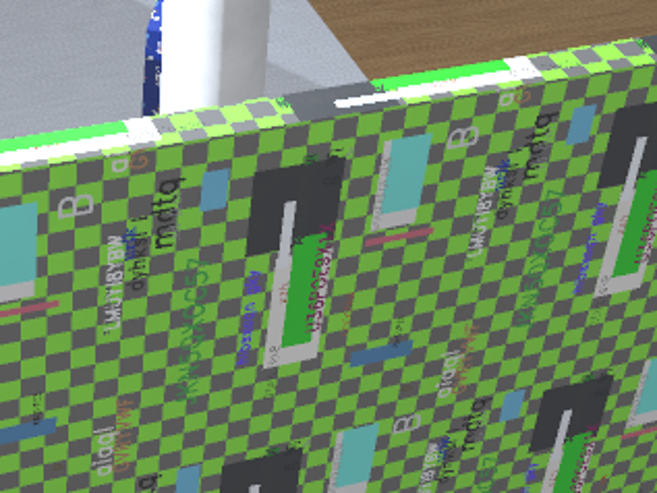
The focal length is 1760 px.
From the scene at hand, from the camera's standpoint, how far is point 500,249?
821 millimetres

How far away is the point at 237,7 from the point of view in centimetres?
103.8

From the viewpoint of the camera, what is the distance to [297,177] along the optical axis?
73.9 centimetres

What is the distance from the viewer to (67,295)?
2.385ft

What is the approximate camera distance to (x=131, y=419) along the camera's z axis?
0.79 meters
